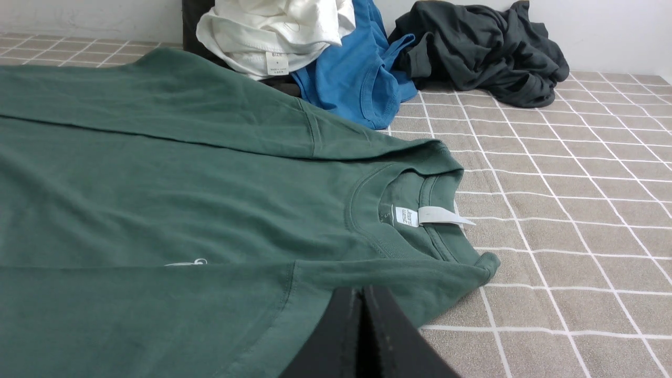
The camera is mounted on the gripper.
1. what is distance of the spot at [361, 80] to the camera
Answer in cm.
Around 53.5 centimeters.
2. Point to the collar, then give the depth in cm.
[365, 203], 41.0 centimeters
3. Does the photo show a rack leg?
No.
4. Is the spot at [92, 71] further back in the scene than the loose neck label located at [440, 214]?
Yes.
